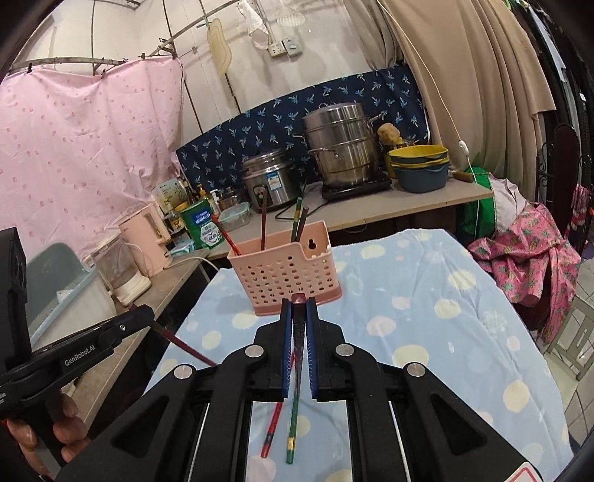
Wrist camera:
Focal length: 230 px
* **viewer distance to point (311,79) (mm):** 1043
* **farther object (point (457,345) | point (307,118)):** point (307,118)
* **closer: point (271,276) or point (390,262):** point (271,276)
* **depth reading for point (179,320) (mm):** 750
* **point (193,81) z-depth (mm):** 1070
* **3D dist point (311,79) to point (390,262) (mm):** 1142
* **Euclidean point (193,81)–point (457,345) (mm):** 1727
